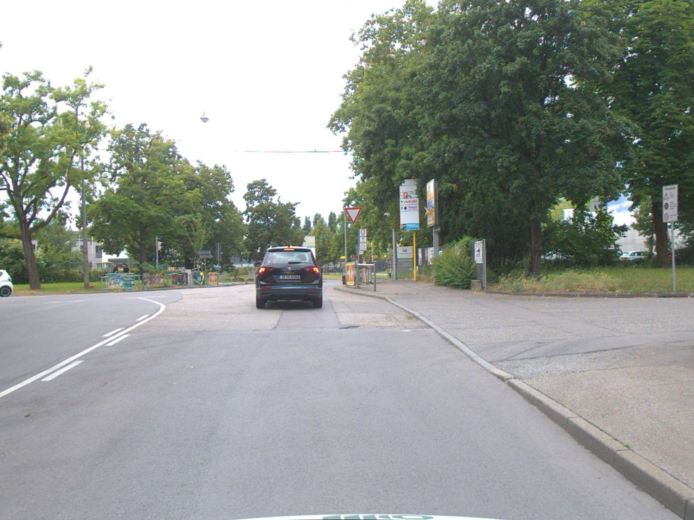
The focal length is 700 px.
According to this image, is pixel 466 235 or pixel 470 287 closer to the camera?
pixel 470 287

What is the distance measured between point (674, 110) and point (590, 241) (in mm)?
6846

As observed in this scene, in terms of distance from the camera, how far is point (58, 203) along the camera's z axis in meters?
45.2

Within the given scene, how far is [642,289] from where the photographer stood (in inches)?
793

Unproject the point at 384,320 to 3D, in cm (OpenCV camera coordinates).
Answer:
(82, 125, 1518)

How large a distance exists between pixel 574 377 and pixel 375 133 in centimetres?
2932

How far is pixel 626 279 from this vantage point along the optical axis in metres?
23.2

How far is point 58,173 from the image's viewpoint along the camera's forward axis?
139 feet

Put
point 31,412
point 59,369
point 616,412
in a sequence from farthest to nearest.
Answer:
point 59,369 → point 31,412 → point 616,412

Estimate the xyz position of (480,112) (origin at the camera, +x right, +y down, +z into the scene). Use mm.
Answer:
(4235, -4444, 22169)

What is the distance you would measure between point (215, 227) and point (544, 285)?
54.0 m

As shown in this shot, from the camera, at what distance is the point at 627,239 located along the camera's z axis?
3885 centimetres

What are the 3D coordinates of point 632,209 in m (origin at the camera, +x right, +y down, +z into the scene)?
(15.77, -2.64, 38.75)

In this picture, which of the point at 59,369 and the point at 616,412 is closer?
the point at 616,412

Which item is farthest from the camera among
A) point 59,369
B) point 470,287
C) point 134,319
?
point 470,287

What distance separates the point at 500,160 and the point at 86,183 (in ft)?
114

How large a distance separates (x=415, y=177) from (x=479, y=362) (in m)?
26.4

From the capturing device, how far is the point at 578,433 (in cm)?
588

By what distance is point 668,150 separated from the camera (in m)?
32.8

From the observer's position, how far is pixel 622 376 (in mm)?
7484

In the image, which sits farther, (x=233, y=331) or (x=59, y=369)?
(x=233, y=331)

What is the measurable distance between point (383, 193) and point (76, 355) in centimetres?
3116

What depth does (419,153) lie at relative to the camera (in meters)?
31.8
